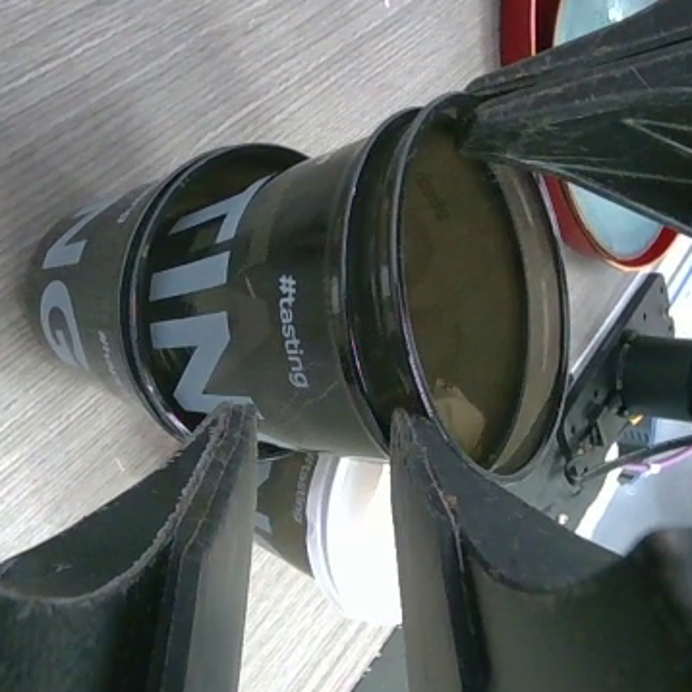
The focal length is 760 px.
fingers closest to the black cup @ (x=372, y=279) or the white lid @ (x=350, y=540): the black cup
